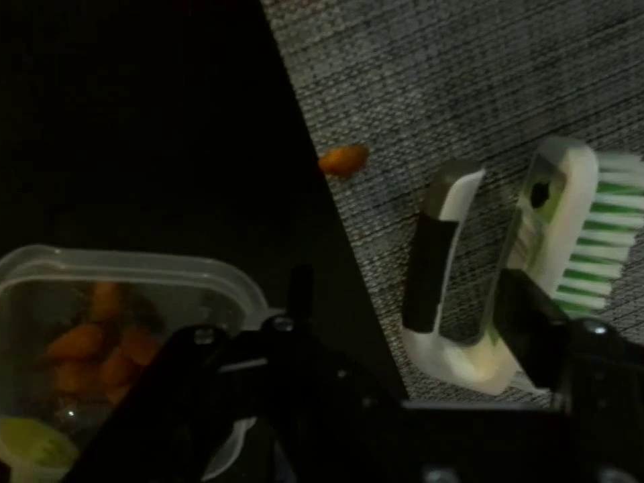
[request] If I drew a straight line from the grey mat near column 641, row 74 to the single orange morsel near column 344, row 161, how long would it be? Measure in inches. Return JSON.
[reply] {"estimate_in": 4.5}
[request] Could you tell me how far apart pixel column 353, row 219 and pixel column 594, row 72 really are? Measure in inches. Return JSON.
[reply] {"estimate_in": 4.0}
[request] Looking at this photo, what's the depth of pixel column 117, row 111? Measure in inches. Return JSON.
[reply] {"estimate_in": 6.2}
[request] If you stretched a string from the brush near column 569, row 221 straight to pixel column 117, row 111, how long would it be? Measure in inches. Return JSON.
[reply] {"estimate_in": 5.9}
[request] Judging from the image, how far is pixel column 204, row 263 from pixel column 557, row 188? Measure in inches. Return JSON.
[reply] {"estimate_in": 4.9}
